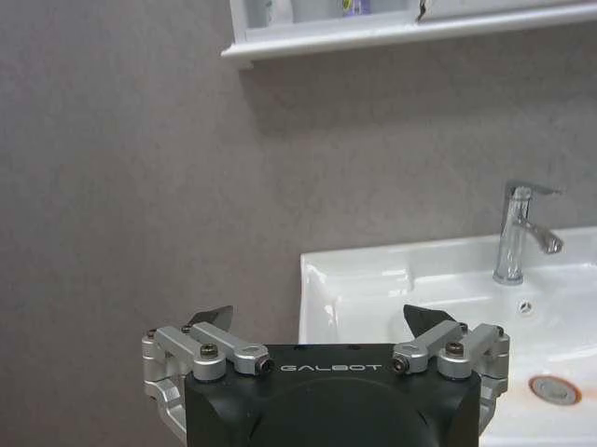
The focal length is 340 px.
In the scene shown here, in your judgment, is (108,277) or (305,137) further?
(108,277)

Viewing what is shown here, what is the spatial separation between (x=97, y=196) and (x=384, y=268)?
0.591 metres

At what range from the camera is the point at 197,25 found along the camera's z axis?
570mm

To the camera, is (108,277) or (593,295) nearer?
(593,295)

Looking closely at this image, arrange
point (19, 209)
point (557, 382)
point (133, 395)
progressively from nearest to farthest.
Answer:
1. point (557, 382)
2. point (19, 209)
3. point (133, 395)

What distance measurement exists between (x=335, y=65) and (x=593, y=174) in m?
0.536

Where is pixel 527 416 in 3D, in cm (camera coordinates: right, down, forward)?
(36.9, 30.9, 52.3)

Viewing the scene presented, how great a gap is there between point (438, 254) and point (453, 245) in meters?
0.034

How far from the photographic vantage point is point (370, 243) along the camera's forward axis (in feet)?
2.257

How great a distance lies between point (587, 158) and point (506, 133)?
0.546 feet

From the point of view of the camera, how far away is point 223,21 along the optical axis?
0.568 meters

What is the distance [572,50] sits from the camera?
57.4 centimetres

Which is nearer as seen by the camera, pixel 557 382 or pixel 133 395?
pixel 557 382

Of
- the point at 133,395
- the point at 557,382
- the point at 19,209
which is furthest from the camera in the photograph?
the point at 133,395

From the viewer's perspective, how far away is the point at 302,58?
1.916 ft

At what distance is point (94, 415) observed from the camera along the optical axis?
836mm

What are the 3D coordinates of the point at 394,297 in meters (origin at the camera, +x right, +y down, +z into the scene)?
(0.191, 0.145, 0.630)

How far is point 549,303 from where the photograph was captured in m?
0.589

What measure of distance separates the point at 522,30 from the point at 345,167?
37.3 cm

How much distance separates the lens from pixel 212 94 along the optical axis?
604 mm

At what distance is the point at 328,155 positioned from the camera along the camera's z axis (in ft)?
2.085

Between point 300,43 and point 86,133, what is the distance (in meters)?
0.437

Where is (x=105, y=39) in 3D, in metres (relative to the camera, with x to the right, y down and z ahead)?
(-0.325, -0.316, 0.579)
